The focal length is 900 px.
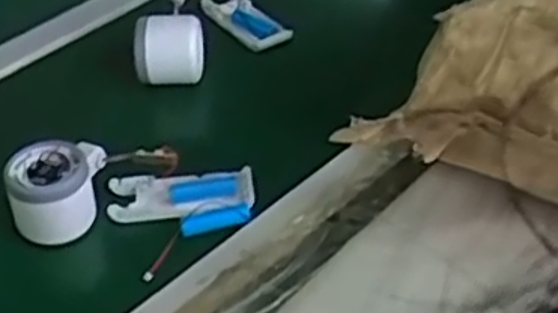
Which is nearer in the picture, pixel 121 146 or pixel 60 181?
pixel 60 181

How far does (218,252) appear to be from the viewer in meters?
0.61

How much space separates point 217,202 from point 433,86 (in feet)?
0.56

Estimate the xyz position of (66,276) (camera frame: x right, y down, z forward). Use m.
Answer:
(-0.153, 0.087, 0.640)

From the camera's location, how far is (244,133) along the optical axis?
2.588 ft

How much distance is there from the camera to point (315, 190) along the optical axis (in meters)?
0.65

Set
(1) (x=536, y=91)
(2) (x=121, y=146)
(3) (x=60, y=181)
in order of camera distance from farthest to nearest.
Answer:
1. (2) (x=121, y=146)
2. (3) (x=60, y=181)
3. (1) (x=536, y=91)

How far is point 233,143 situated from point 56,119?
0.17 meters

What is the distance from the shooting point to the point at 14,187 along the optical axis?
593 mm

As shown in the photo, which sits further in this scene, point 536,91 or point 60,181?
point 60,181

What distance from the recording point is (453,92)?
577mm

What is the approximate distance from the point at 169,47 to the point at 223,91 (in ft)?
0.21

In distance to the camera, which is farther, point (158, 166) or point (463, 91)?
point (158, 166)

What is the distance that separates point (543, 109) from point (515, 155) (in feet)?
0.12

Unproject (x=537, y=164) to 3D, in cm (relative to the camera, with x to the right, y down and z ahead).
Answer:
(15.6, 0.5, 56.5)

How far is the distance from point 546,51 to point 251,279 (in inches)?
9.02

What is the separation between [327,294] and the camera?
569 millimetres

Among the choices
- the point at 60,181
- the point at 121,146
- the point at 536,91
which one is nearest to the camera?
the point at 536,91

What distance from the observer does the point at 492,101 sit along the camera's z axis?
0.56 meters

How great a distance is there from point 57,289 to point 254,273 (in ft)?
0.50

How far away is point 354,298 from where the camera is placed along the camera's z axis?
56.1cm

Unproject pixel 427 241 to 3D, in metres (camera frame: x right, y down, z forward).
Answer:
(0.093, 0.053, 0.580)

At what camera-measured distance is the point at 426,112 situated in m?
0.59
